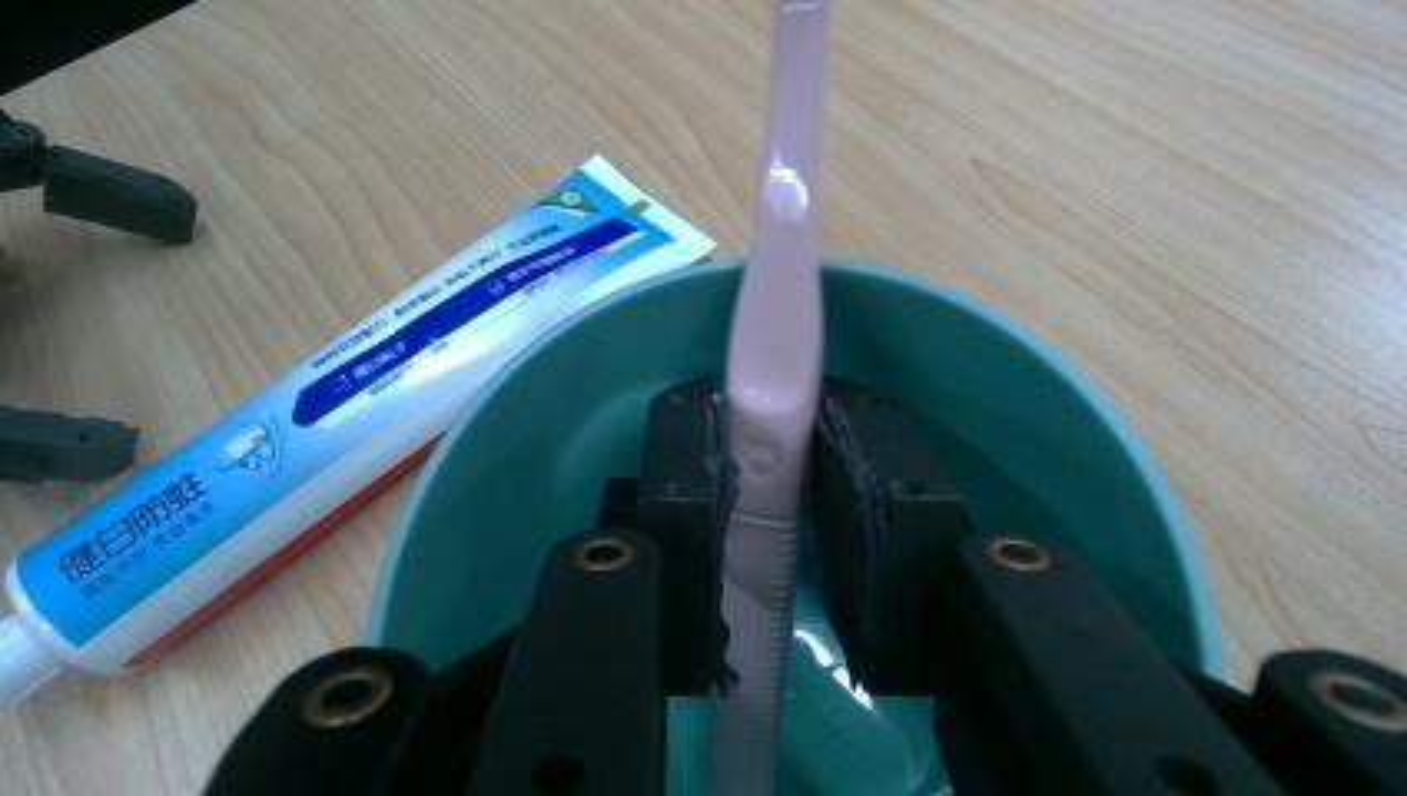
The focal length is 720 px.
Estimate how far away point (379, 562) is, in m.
0.191
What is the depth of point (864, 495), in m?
0.076
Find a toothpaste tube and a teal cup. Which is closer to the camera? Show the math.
Toothpaste tube: at (134, 572), depth ≈ 16.2 cm
Teal cup: at (1036, 449), depth ≈ 9.5 cm
Comparison: 9.5 < 16.2
Closer: teal cup
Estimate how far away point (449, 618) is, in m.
0.092
